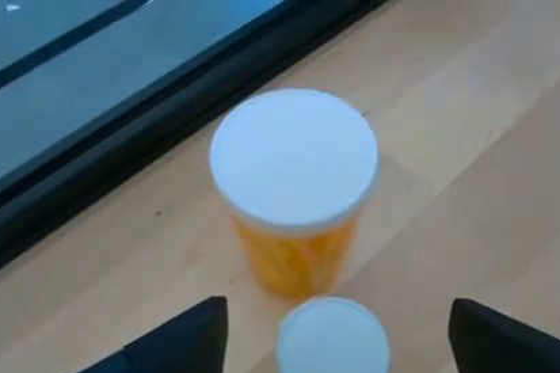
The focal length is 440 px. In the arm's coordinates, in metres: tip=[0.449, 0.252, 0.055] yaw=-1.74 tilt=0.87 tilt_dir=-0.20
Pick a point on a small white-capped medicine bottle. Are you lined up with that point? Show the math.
Small white-capped medicine bottle: at (331, 358)
Spot straight below the gripper: (338, 324)
Gap right in the image ≈ -0.002 m
Gap up in the image ≈ -0.010 m
Image right, in the arm's axes = (cos(yaw), sin(yaw)) = (cos(-1.74), sin(-1.74)) = (-0.168, -0.986)
Image up, in the arm's axes = (-sin(yaw), cos(yaw)) = (0.986, -0.168)
Move = gap right * image right + gap up * image up = -0.002 * (-0.168, -0.986) + (-0.010) * (0.986, -0.168) = (-0.010, 0.004) m
Goal = tip + move = (0.449, 0.252) + (-0.010, 0.004) = (0.439, 0.256) m
Distance to move = sqrt((-0.010)^2 + 0.004^2) = 0.011 m
Lined up (within 0.02 m)? 0.011 < 0.02, so yes
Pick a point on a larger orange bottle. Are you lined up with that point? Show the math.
Larger orange bottle: at (294, 183)
Spot straight below the gripper: (338, 324)
Gap right in the image ≈ -0.011 m
Gap up in the image ≈ 0.035 m
Image right, in the arm's axes = (cos(yaw), sin(yaw)) = (cos(-1.74), sin(-1.74)) = (-0.168, -0.986)
Image up, in the arm's axes = (-sin(yaw), cos(yaw)) = (0.986, -0.168)
Move = gap right * image right + gap up * image up = -0.011 * (-0.168, -0.986) + 0.035 * (0.986, -0.168) = (0.036, 0.005) m
Goal = tip + move = (0.449, 0.252) + (0.036, 0.005) = (0.485, 0.257) m
Distance to move = sqrt(0.036^2 + 0.005^2) = 0.036 m
Lined up (within 0.02 m)? 0.036 >= 0.02, so no
